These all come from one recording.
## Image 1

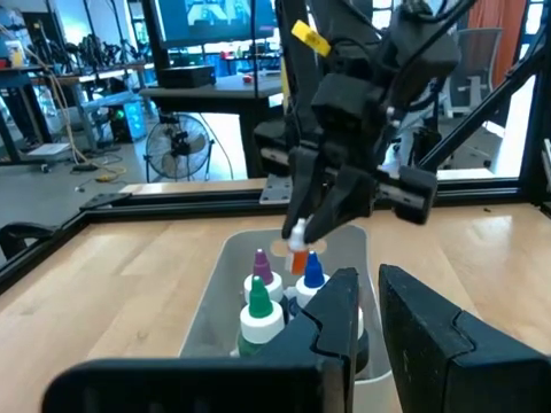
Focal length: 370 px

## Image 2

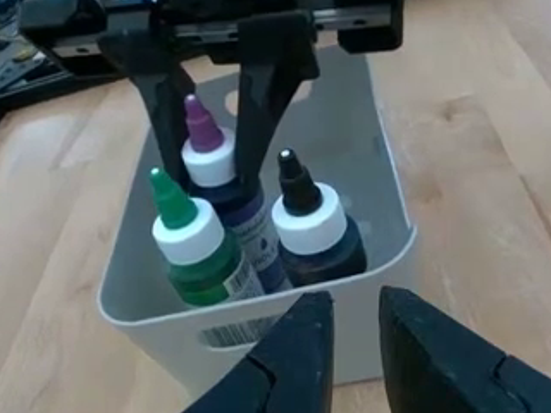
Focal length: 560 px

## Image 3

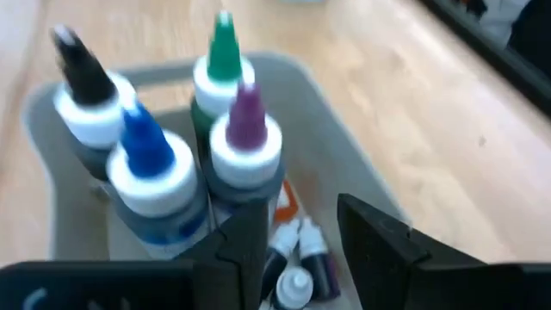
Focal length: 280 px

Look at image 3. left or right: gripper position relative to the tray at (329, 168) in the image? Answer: left
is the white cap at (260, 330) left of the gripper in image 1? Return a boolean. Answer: True
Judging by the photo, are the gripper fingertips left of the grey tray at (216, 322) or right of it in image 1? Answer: right
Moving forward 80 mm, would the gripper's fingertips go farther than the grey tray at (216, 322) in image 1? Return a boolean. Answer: False
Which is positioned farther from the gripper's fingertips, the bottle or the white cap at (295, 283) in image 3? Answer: bottle
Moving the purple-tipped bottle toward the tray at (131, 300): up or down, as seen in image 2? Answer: down
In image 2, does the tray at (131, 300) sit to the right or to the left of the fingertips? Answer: left
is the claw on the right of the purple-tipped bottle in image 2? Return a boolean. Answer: True
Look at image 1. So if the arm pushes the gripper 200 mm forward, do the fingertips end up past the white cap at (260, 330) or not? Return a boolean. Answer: True
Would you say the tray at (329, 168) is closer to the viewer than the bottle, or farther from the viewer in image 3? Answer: farther
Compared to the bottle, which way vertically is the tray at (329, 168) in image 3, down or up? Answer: down
